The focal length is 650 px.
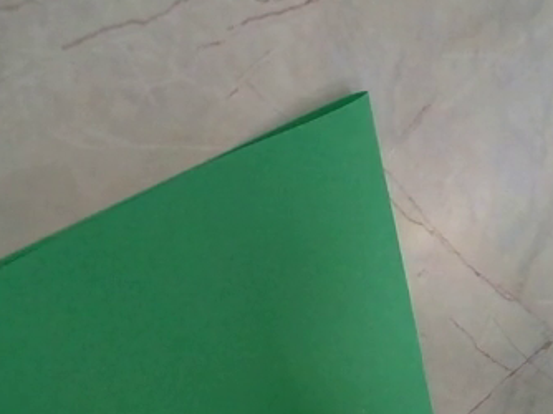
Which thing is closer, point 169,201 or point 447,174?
point 169,201

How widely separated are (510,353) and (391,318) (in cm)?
3.3

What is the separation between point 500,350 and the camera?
111 mm

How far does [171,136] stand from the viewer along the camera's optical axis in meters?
0.069

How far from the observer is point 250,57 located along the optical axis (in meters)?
0.072

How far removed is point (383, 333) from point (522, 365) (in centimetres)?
3.9

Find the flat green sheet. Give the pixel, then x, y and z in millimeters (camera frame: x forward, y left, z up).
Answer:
[141,366], at (72, 15, -18)

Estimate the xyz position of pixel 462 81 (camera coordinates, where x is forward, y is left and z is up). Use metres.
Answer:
(0.090, -0.026, 0.017)

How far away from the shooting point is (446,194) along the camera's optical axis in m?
0.094

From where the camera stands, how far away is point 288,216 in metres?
0.079

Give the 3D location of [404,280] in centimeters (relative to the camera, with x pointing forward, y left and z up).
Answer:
(9.3, -1.8, -1.1)

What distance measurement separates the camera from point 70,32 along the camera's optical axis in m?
0.062

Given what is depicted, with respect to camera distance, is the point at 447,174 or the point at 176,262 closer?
the point at 176,262

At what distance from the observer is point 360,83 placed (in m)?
0.081

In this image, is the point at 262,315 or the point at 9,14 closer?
the point at 9,14

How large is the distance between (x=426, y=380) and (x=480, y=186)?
1.26 inches

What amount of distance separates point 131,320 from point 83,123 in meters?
0.022

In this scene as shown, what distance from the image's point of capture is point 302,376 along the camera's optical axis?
86mm
